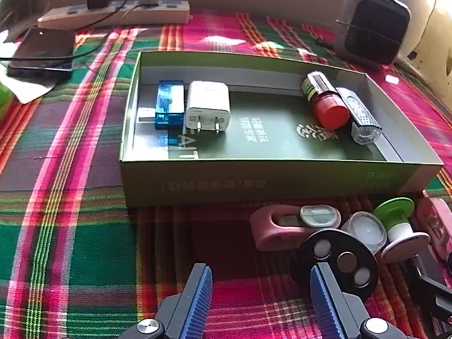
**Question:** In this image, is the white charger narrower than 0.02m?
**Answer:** no

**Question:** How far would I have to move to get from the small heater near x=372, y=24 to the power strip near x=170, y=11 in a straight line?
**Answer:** 0.314m

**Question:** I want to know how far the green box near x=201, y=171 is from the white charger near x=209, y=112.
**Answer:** 0.073m

